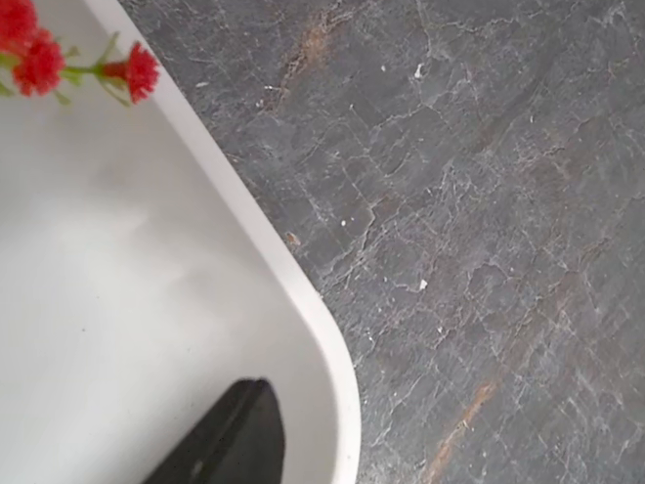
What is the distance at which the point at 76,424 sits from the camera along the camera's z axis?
215 millimetres

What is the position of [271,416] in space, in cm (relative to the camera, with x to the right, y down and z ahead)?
(-0.7, 2.2, 9.4)

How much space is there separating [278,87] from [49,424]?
138 millimetres

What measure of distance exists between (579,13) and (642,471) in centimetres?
23.4

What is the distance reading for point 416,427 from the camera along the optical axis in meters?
0.282

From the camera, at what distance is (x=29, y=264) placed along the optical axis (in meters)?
0.206

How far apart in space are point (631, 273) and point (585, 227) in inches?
1.65

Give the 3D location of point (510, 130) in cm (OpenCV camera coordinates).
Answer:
(9.4, -5.3, 31.5)

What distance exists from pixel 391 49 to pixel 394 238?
0.259 ft

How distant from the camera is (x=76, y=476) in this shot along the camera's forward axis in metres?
0.217

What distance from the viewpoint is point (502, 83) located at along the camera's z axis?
1.036 feet

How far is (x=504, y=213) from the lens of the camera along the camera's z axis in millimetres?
310

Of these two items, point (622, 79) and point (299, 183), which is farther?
point (622, 79)

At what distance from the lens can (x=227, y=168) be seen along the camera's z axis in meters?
0.163

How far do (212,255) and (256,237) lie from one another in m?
0.021

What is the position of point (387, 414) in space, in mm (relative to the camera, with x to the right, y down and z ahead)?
(28, 65, 275)

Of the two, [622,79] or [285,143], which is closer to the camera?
[285,143]

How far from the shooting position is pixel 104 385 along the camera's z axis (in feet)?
0.698

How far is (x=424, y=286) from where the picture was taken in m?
0.289
